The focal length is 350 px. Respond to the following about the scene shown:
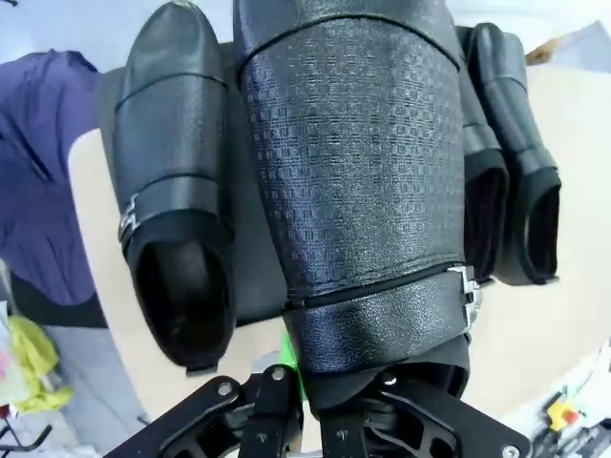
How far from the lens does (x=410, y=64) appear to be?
8.6 centimetres

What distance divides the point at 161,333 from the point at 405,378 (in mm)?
183

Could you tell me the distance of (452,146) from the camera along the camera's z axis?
9.6 cm

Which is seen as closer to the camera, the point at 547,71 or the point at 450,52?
the point at 450,52

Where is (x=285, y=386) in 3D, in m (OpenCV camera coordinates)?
(-0.006, 0.046, 0.098)

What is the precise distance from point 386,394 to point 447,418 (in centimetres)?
1.9

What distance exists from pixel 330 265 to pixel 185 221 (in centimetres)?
12.2

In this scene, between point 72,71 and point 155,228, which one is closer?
point 155,228

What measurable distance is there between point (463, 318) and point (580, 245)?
0.615 metres

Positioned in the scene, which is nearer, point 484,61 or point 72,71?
point 484,61

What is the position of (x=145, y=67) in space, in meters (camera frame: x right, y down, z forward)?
(-0.112, -0.116, 0.204)

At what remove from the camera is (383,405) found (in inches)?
3.51

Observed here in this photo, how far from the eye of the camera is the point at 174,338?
0.733 feet

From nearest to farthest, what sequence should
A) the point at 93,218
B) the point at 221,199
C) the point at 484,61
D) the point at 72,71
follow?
the point at 221,199 < the point at 484,61 < the point at 93,218 < the point at 72,71

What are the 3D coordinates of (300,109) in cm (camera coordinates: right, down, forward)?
(-0.2, -3.3, 8.7)

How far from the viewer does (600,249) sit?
0.519 m

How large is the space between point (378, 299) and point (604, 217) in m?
0.728

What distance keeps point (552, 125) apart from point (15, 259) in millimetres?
1241

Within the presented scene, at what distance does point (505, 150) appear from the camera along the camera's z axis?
268 mm

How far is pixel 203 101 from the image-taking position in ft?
0.687

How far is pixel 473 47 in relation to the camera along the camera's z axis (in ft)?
0.921

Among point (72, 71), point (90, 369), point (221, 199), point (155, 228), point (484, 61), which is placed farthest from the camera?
point (90, 369)

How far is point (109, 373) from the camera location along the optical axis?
1.202 m
